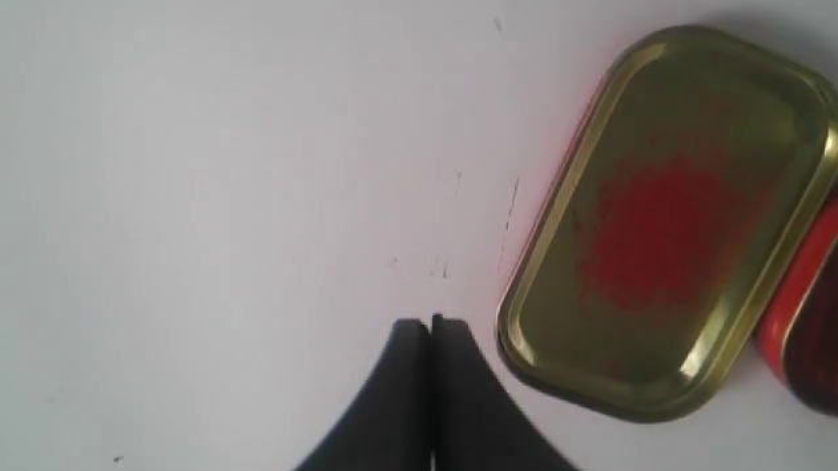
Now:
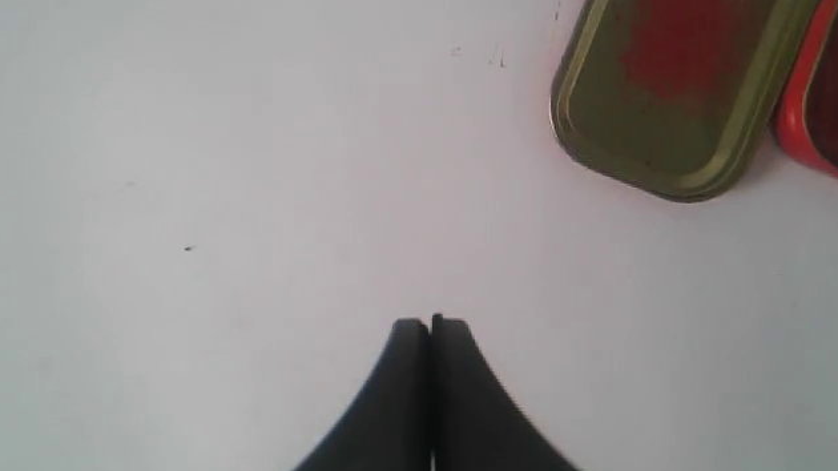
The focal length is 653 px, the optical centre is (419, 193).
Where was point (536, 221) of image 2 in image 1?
hidden
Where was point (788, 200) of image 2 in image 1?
[764, 402]
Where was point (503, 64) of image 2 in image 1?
[446, 273]
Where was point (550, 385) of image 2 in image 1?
out of view
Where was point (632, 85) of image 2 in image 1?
[592, 297]
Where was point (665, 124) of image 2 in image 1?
[629, 336]
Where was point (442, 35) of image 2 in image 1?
[376, 245]
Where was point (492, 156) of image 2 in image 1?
hidden
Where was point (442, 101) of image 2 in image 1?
[378, 314]
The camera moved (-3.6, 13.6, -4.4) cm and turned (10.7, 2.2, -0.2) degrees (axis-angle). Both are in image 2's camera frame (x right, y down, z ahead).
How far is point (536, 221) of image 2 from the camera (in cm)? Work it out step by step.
Match in image 1: hidden, so can't triangulate
Depth by eye ~ 29.8 cm
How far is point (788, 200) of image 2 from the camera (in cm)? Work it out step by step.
Match in image 1: (764, 402)
Lens distortion: small
With the camera's turn undone = (764, 402) rotated by (-10.7, -2.2, 0.2) degrees = (758, 542)
Disparity in y = 542 - 200 = 342 px
Pixels from centre = 542 - 193 = 349 px
Depth = (focal length * move down - pixels from centre * move ahead) / disparity = (653 * 13.6 - 349 * (-4.4)) / 342 = (8880.8 - (-1535.6)) / 342 = 10416.4 / 342 = 30.5 cm
